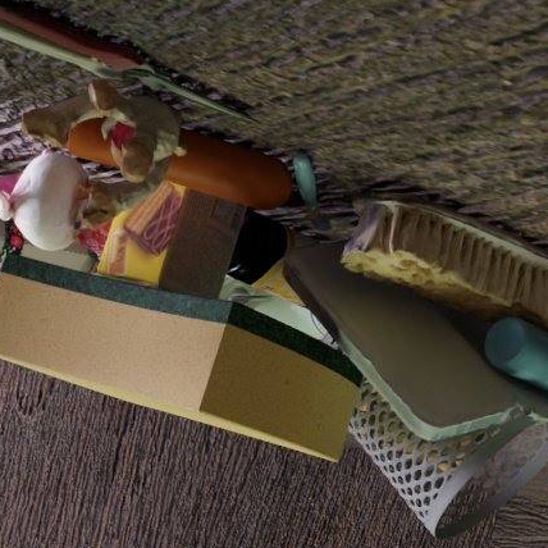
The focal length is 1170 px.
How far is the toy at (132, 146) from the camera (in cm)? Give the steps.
Opposite edges: (79, 214), (184, 152)
Physical size across the view ≈ 7.7 cm
Size in pixels = √((184 - 79)² + (214 - 152)²) = 122 px
Distance = focal length × physical size / size in pixels = 1170 × 7.7 / 122 = 73.8 cm
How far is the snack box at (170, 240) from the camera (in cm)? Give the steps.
Opposite edges: (111, 222), (230, 260)
Physical size across the view ≈ 9.6 cm
Size in pixels = √((230 - 111)² + (260 - 222)²) = 125 px
Distance = focal length × physical size / size in pixels = 1170 × 9.6 / 125 = 89.9 cm
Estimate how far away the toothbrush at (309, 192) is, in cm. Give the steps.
Opposite edges: (299, 150), (324, 233)
Physical size across the view ≈ 6.3 cm
Size in pixels = √((324 - 299)² + (233 - 150)²) = 87 px
Distance = focal length × physical size / size in pixels = 1170 × 6.3 / 87 = 84.7 cm
